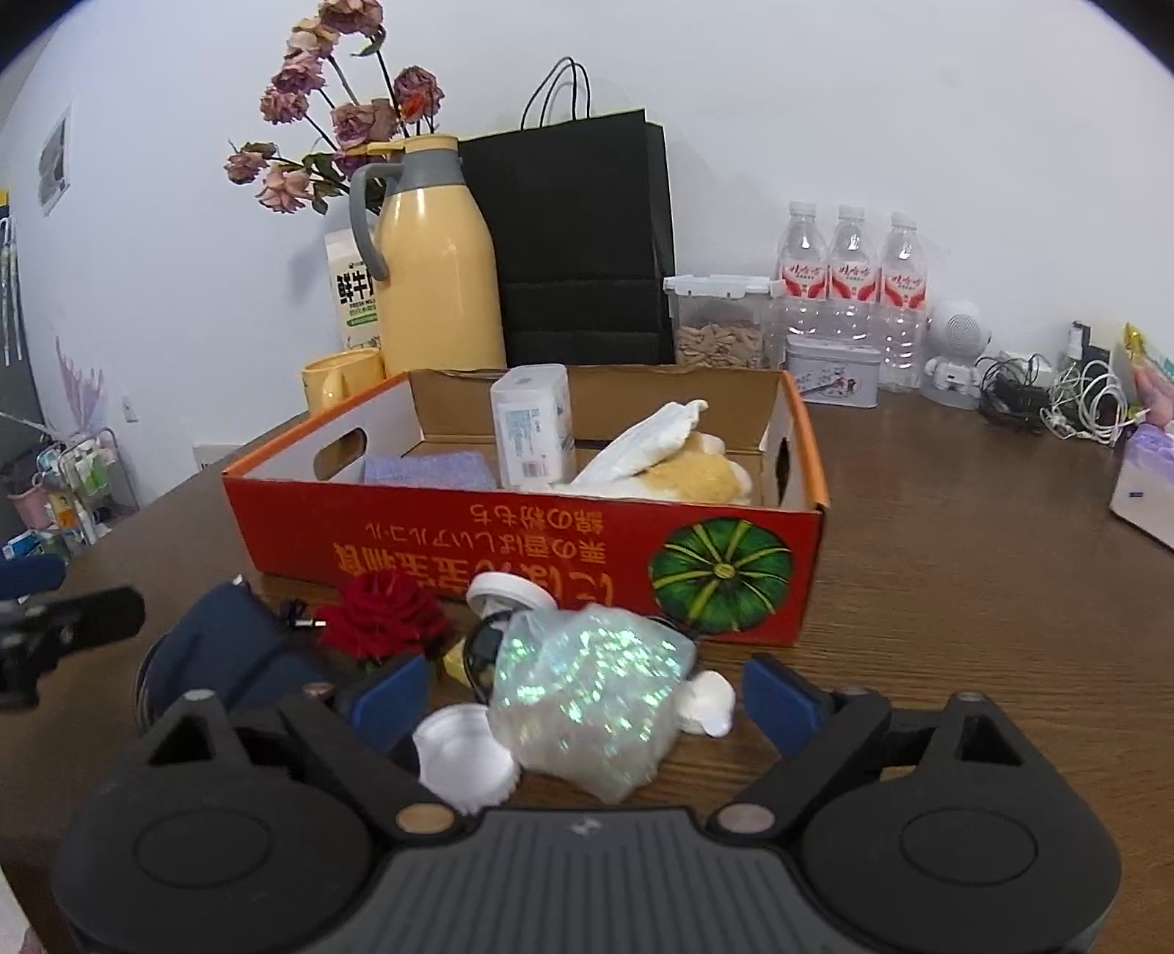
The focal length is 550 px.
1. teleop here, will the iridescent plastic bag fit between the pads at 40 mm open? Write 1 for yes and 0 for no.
0
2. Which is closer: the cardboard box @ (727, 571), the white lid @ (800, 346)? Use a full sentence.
Weighing the cardboard box @ (727, 571) against the white lid @ (800, 346) for camera distance, the nearer is the cardboard box.
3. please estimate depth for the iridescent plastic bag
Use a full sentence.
The estimated depth of the iridescent plastic bag from the camera is 158 mm.
